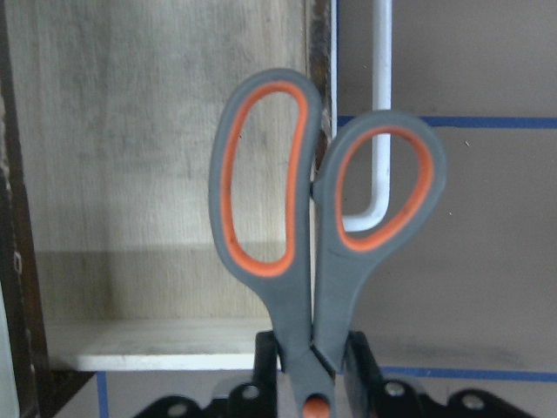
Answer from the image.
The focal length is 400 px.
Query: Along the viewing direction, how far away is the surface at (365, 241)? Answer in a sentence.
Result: The distance between the lens and the surface at (365, 241) is 5.5 inches.
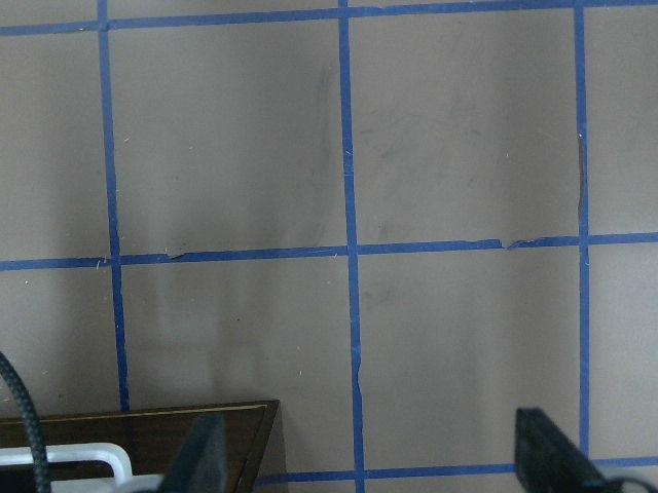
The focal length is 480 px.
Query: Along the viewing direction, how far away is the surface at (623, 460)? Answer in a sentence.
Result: The distance between the lens and the surface at (623, 460) is 19.8 inches.
